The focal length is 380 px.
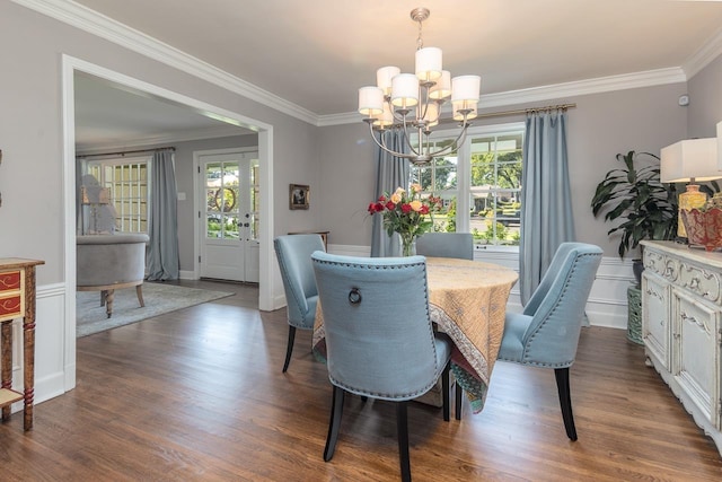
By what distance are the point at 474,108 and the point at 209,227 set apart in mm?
5221

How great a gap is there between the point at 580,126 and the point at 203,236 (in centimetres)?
562

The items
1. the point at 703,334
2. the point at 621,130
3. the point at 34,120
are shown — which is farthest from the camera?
the point at 621,130

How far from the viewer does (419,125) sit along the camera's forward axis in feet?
7.95

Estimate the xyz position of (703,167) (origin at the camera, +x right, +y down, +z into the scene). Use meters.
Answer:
(2.15, -0.46, 2.37)

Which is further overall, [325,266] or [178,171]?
[178,171]

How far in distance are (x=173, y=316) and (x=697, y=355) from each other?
14.2 ft

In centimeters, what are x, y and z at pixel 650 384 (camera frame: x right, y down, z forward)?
(190, 94, 248)

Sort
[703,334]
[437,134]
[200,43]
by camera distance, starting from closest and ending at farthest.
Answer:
[703,334]
[200,43]
[437,134]

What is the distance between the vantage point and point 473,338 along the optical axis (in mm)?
1764

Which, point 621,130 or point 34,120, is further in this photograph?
point 621,130

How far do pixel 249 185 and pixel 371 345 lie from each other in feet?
16.4

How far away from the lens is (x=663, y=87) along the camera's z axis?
11.7ft

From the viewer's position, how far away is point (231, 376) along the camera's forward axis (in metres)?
2.59

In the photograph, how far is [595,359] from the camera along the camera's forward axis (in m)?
2.92

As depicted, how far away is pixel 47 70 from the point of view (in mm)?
2287

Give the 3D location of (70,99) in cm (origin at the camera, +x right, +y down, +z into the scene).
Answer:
(-185, -90, 240)

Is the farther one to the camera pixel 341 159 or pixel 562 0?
pixel 341 159

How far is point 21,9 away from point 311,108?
2.89 m

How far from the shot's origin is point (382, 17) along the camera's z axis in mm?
2523

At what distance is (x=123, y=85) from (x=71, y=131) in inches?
22.2

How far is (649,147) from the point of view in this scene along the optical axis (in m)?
3.64

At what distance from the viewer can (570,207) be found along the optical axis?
12.5 feet
